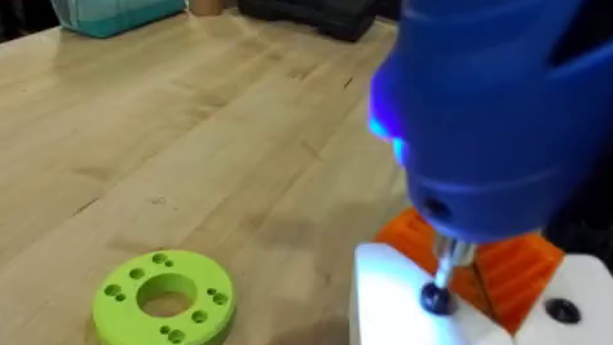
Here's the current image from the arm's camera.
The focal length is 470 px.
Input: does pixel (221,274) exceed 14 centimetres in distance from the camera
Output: Yes
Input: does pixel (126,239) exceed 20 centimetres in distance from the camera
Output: Yes
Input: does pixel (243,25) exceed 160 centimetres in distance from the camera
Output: No
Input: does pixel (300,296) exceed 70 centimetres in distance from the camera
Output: No
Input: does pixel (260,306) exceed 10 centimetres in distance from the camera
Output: Yes
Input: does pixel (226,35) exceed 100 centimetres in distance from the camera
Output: No
